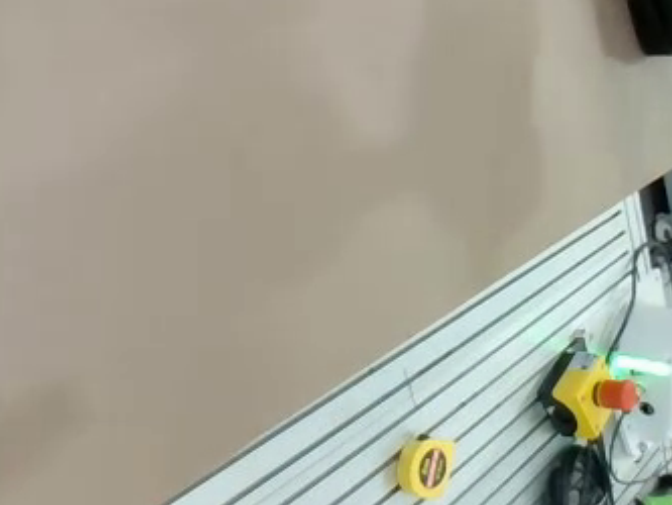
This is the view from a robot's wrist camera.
**Question:** I need to know which is nearer the camera, the point at column 356, row 346 or the point at column 624, row 394.
**Answer:** The point at column 356, row 346

**Question:** I need to know which of the point at column 315, row 168 and the point at column 517, row 233 is farther from the camera.
**Answer:** The point at column 517, row 233

**Question:** Could you figure out which of the point at column 652, row 380 and the point at column 329, row 213 is farther away?
**Answer:** The point at column 652, row 380

**Question:** How far away from the viewer does the point at column 485, row 281 sit?
**Answer:** 0.553 m

**Question:** how far between the point at column 485, row 281 and the point at column 624, row 394
**Answer:** 0.335 m

